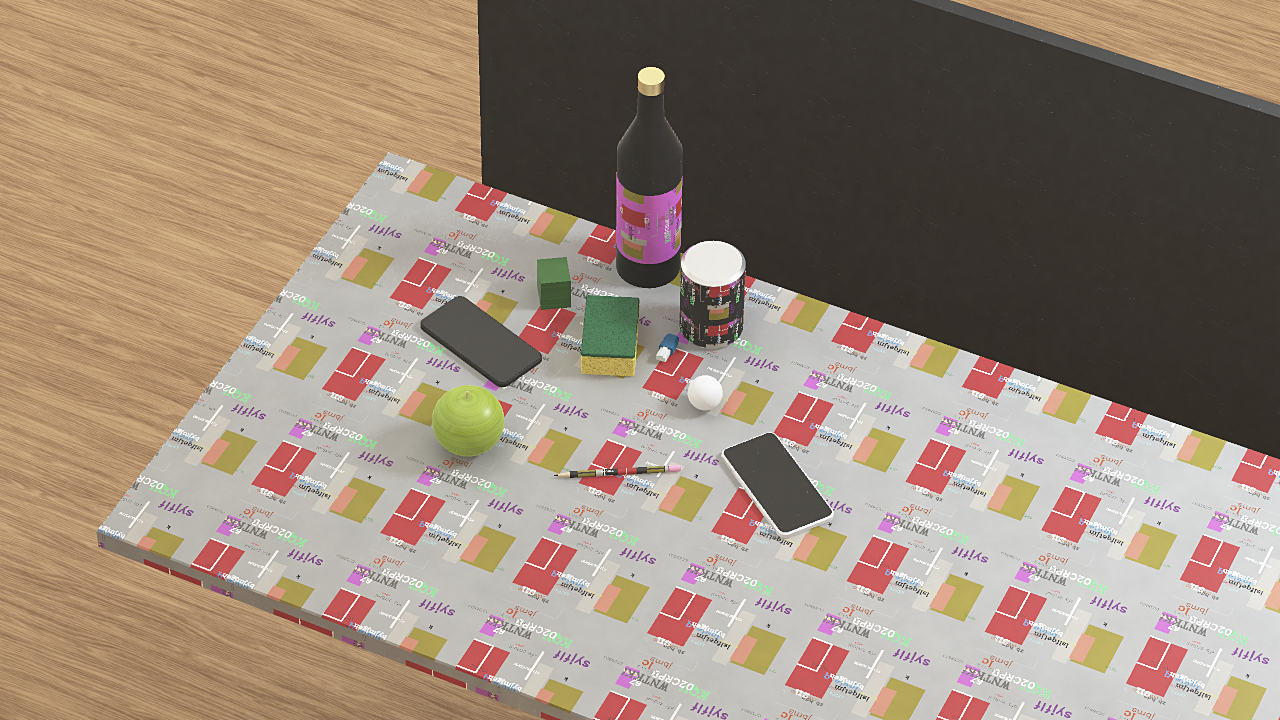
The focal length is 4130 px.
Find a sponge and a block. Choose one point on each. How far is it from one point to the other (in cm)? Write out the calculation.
Sponge: pixel (610, 335), depth ≈ 474.4 cm
Block: pixel (553, 283), depth ≈ 479.3 cm
Offset across the image ≈ 9.0 cm
Depth offset = 479.3 - 474.4 = 4.9 cm
Straight-line distance = √(offset across the image² + depth offset²) = √(9.0² + 4.9²) = 10.2 cm
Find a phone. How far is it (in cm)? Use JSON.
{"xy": [777, 485], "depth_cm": 462.3}
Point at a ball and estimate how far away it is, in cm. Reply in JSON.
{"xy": [705, 392], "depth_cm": 468.5}
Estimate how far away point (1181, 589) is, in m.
4.534
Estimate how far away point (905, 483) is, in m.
4.639
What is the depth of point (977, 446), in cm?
467.9
